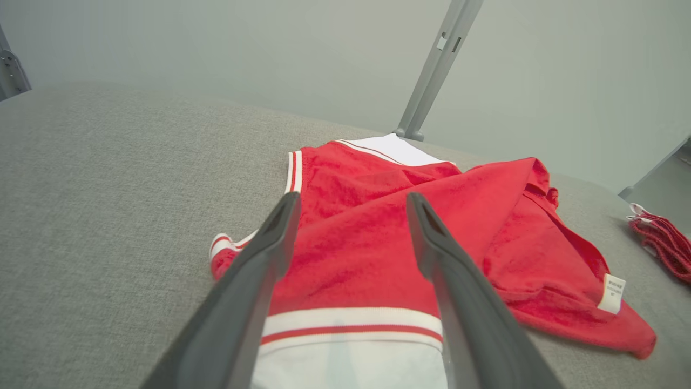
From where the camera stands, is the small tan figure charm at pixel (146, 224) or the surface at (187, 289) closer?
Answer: Can't see any small tan figure charm
0.9 meters — is the grey metal post at pixel (432, 71) closer than that to the camera? Yes or no?
Answer: Yes
